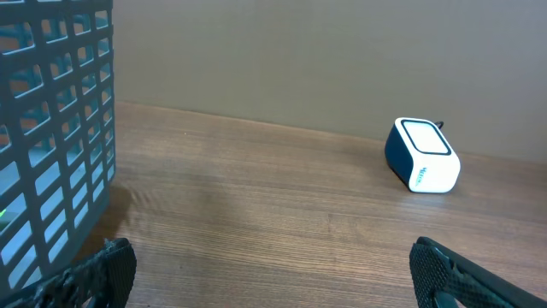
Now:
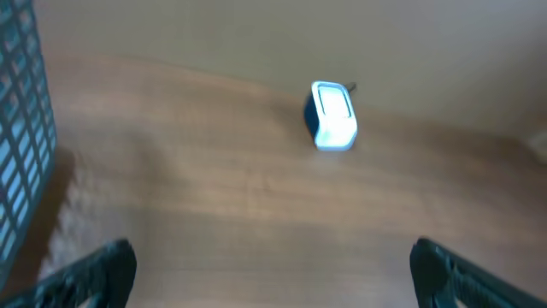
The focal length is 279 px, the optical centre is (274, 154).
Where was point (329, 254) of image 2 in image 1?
out of view
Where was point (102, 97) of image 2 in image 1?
[167, 143]
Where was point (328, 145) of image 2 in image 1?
[424, 186]
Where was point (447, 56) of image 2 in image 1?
out of view
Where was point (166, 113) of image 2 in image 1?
[230, 156]
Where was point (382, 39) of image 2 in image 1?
[468, 68]
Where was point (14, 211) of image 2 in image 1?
[47, 239]
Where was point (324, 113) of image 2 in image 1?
[416, 149]
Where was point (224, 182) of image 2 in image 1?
[302, 229]
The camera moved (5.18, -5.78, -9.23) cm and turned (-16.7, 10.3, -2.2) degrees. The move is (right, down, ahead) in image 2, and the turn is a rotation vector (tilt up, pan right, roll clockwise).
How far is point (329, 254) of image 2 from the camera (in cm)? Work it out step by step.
Same point in image 1: out of view, so can't triangulate
Depth ≈ 42.4 cm
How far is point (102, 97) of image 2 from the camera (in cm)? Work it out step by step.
Same point in image 1: (167, 143)
Lens distortion: small
Without the rotation = (167, 143) rotated by (16.7, -10.3, 2.2) degrees = (97, 47)
Disparity in y = 47 − 97 = -50 px
Pixels from centre = 47 − 154 = -107 px
Depth = (focal length × move down − pixels from centre × move ahead) ÷ disparity = (279 × (-5.78) − (-107) × (-9.23)) ÷ (-50) = (-1612.62 − 987.61) ÷ (-50) = -2600.23 ÷ (-50) = 52.0 cm
